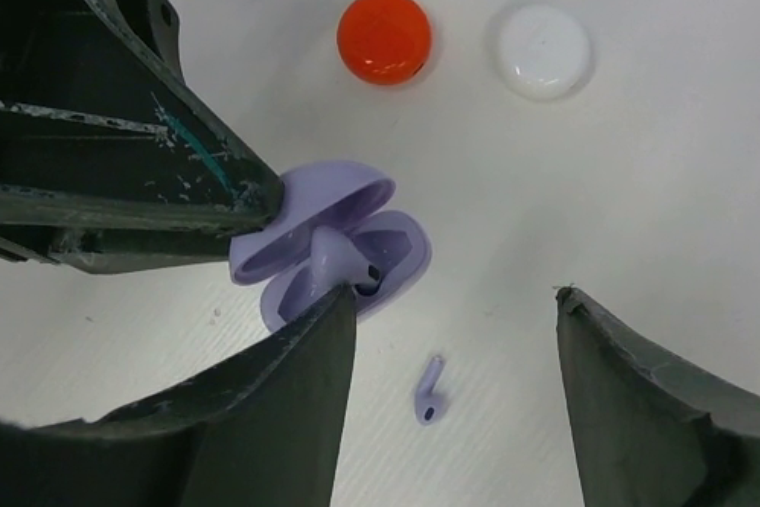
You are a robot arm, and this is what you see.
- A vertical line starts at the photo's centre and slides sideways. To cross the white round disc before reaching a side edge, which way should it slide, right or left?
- right
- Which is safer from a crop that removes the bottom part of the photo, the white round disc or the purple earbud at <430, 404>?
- the white round disc
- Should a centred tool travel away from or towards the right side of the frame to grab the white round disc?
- towards
